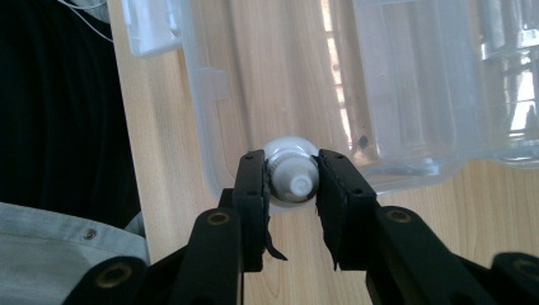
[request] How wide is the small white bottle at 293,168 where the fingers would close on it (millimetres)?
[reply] It measures about 17 mm.
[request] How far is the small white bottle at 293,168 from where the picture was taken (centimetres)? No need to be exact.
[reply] I'd say 10 cm.
